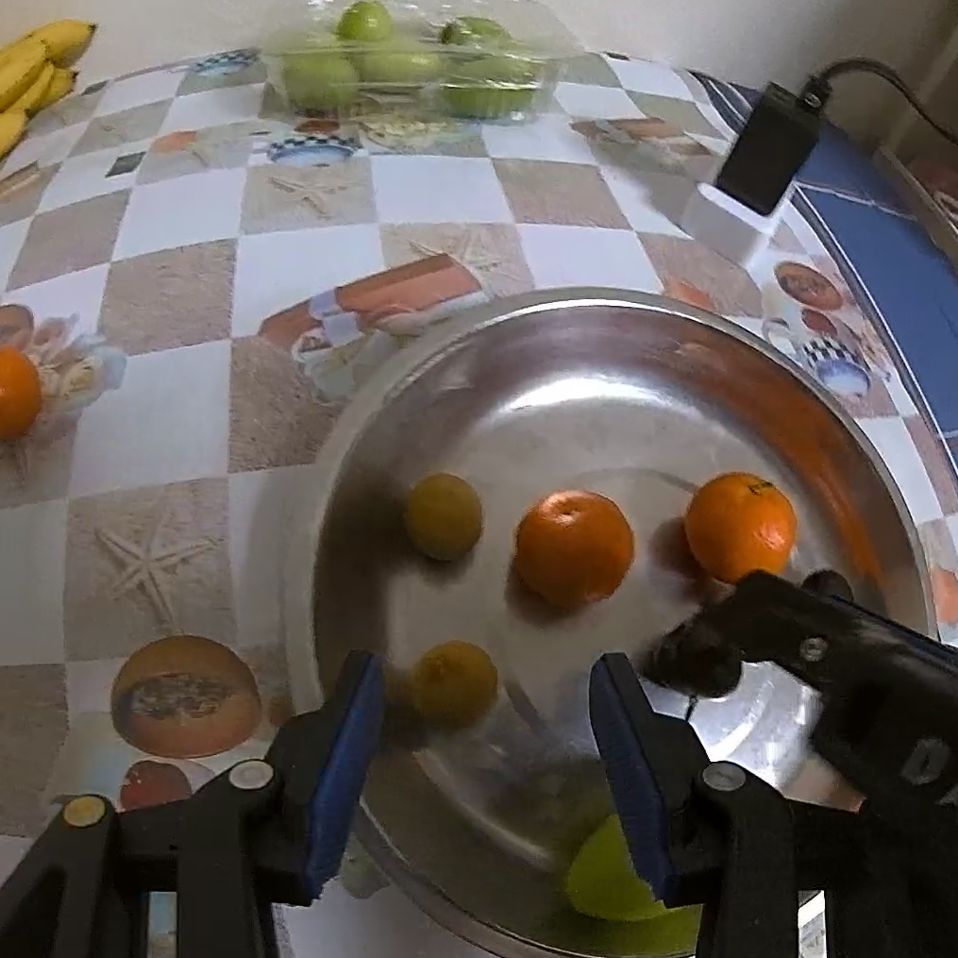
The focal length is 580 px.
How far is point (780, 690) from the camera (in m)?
0.191
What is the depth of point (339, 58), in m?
0.243
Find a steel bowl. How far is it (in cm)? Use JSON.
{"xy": [624, 395], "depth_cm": 22.5}
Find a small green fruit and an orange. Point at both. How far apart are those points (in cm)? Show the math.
Small green fruit: pixel (367, 20), depth: about 28.1 cm
Orange: pixel (572, 557), depth: about 16.9 cm
Difference across the image: about 36.1 cm
Depth difference = 28.1 - 16.9 = 11.2 cm
Distance = sqrt(difference across the image^2 + depth difference^2) = sqrt(36.1^2 + 11.2^2) = 37.8 cm
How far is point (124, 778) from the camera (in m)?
0.146
